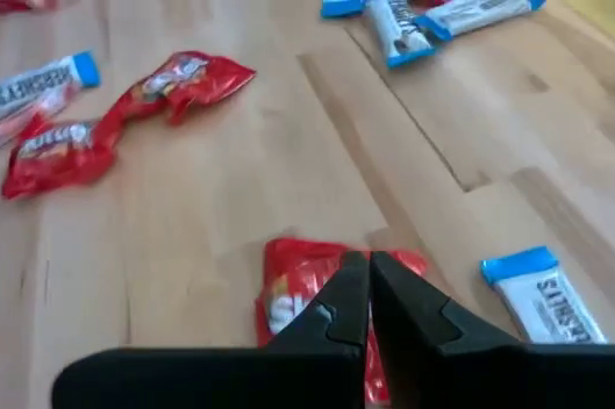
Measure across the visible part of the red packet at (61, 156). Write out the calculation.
Real span ≈ 5.9 cm
Edges: (11, 156), (114, 158)
Apparent span = √((114 - 11)² + (158 - 156)²) = 103 px
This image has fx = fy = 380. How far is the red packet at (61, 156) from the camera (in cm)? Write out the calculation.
Depth = focal length × real span / apparent span = 380 × 5.9 / 103 = 21.8 cm
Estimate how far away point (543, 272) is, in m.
0.161
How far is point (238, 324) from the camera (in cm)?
17.1
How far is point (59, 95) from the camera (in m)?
0.264
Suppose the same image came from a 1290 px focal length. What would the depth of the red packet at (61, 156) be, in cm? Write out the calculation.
Depth = focal length × real span / apparent span = 1290 × 5.9 / 103 = 73.9 cm
